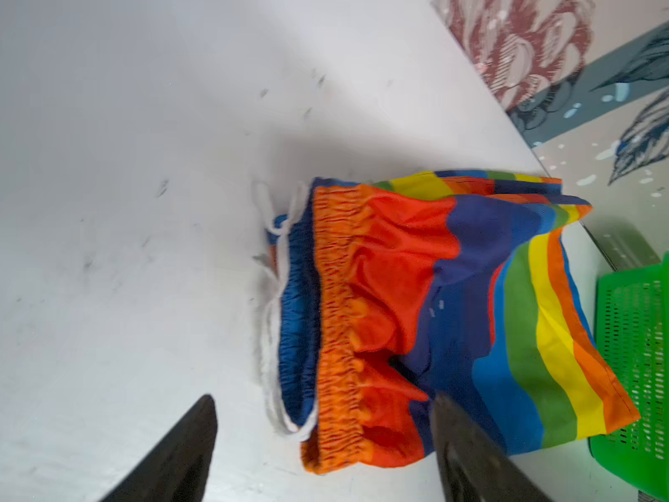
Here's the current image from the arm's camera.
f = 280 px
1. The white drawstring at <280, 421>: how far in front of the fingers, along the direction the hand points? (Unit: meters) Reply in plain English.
The remaining forward travel before the fingers are even with the white drawstring at <280, 421> is 0.066 meters.
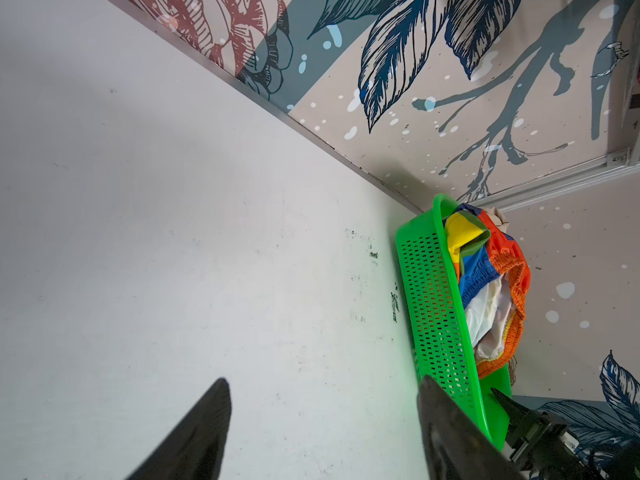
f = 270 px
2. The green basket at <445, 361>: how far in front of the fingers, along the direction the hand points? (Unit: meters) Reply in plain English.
The remaining forward travel before the fingers are even with the green basket at <445, 361> is 0.224 meters.
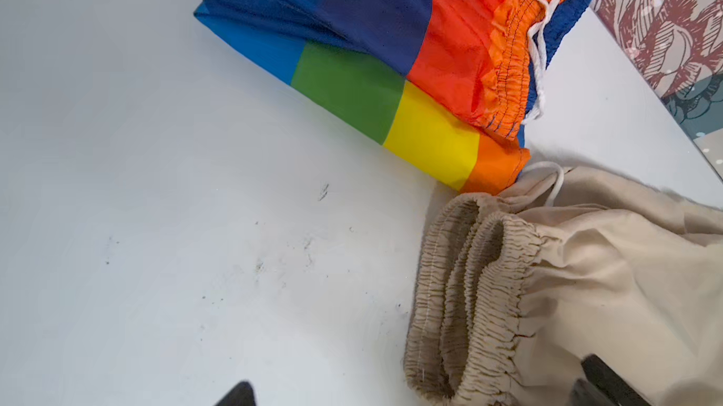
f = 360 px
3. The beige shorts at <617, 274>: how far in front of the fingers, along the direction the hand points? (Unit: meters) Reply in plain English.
The remaining forward travel before the fingers are even with the beige shorts at <617, 274> is 0.154 meters.
